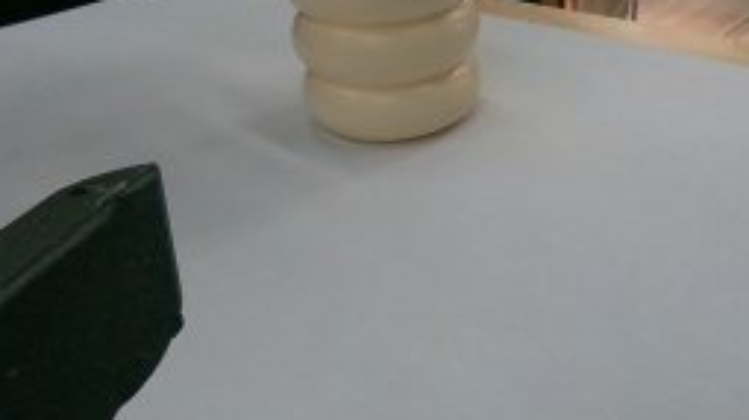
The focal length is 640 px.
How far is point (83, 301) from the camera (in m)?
0.069
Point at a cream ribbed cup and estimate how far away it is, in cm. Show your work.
Position in the image: (389, 24)
Edges: (292, 30), (477, 30)
Apparent span = 477 − 292 = 185 px
Real span ≈ 9.7 cm
Distance = focal length × real span ÷ apparent span = 640 × 9.7 ÷ 185 = 33.6 cm
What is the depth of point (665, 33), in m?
0.520
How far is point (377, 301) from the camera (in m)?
0.244
